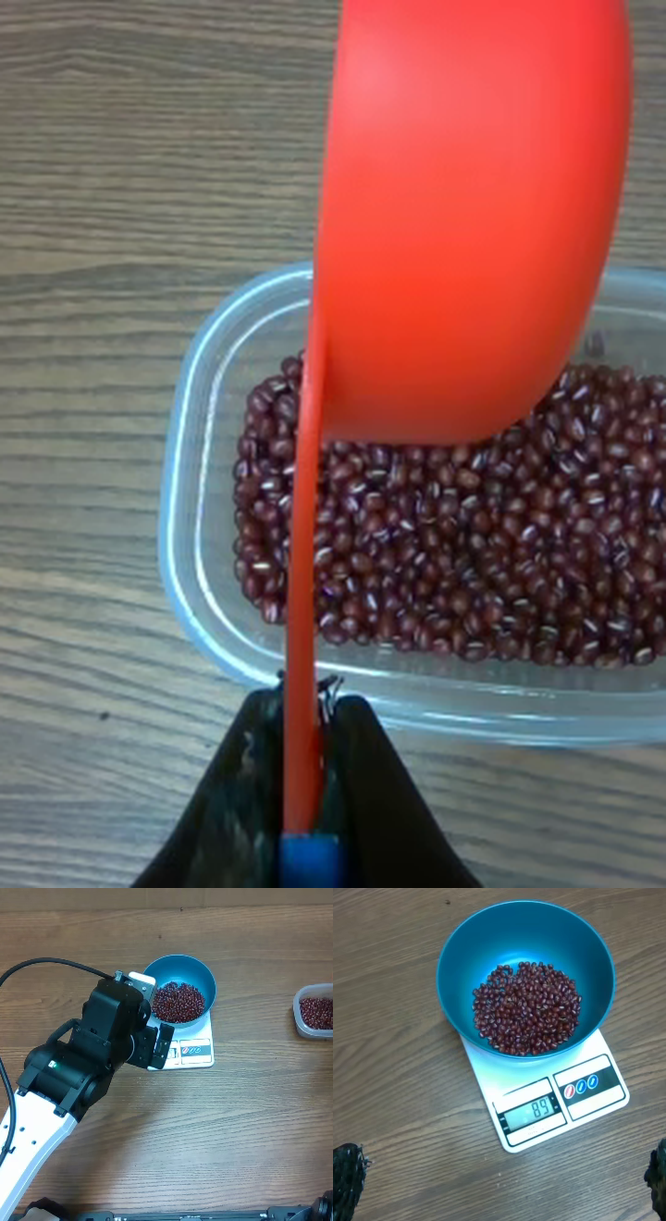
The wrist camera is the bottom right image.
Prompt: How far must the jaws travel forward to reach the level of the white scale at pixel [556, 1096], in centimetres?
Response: 20.8

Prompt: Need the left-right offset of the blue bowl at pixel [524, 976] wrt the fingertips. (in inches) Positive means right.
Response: 0.6

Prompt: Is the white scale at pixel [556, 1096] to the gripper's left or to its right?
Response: right

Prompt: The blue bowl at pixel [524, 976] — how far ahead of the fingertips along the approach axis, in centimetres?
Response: 27.8

